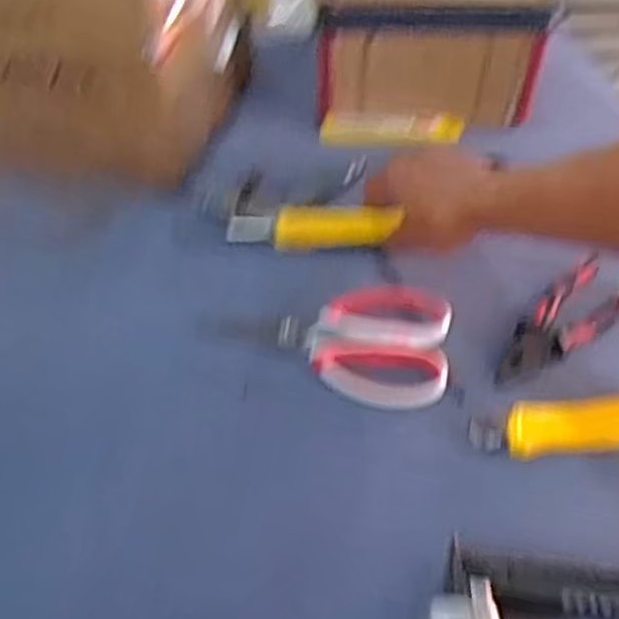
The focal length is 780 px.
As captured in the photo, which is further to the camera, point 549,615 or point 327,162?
point 327,162

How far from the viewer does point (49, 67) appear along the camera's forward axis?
0.62 meters

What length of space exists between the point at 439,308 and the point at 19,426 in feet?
1.02

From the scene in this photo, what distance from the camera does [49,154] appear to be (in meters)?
0.68

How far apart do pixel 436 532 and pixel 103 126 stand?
435mm

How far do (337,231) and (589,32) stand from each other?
1.29 meters

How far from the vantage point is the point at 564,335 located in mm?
581

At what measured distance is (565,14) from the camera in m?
1.67

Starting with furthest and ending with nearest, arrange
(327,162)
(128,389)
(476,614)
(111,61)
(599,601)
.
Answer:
1. (327,162)
2. (111,61)
3. (128,389)
4. (599,601)
5. (476,614)

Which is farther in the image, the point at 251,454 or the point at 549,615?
the point at 251,454

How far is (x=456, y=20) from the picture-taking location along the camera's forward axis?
0.71 metres

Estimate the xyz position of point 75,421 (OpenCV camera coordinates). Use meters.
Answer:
(-0.163, 0.078, 0.537)

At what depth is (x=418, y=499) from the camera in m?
0.50

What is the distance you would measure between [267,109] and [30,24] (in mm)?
264

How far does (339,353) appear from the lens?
0.56 meters

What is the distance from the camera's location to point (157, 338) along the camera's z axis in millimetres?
573

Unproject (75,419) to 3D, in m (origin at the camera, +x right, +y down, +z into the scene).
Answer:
(-0.164, 0.077, 0.538)

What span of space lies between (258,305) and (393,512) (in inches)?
7.69

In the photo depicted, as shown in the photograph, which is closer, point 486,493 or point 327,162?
point 486,493

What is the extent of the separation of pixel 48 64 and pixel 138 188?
0.12 m

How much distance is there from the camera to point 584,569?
43.3cm

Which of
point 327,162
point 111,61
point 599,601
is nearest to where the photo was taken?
point 599,601

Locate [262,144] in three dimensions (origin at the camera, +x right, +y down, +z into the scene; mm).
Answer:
(-48, -167, 786)
